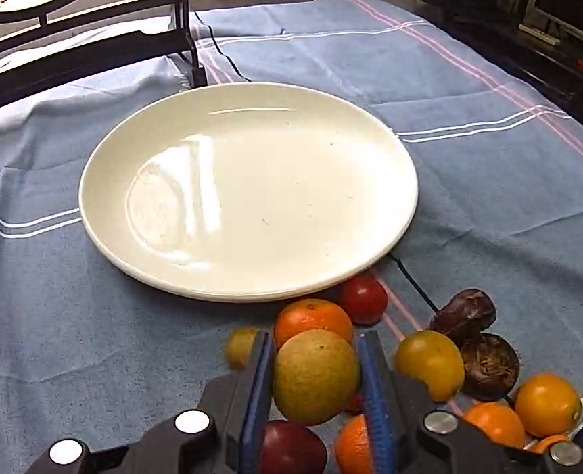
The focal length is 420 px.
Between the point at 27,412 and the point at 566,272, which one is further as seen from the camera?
the point at 566,272

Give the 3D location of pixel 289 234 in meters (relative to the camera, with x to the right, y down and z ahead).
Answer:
(-0.002, -0.001, 0.292)

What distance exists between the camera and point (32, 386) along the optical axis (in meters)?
0.202

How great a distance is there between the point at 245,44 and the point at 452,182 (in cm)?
38.1

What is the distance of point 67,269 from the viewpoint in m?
0.268

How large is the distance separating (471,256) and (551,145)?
242 mm

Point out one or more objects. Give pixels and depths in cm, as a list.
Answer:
- greenish-yellow round fruit (314, 376): 10.1 cm
- blue tablecloth (3, 338): 21.8 cm
- white plate (159, 149): 35.2 cm

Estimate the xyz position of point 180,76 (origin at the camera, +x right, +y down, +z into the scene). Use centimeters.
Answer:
(-14.2, -20.3, 48.8)

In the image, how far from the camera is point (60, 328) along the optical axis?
0.765ft

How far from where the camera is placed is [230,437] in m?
0.073

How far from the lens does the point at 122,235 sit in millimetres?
274

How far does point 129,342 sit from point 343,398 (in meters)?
0.171

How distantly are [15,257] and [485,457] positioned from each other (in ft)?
1.071

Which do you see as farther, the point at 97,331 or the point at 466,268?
the point at 466,268

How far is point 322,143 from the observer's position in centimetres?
37.4

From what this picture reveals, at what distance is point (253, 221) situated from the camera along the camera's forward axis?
0.301m

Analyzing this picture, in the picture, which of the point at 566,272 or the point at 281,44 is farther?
the point at 281,44

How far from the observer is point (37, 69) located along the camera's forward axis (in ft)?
1.319
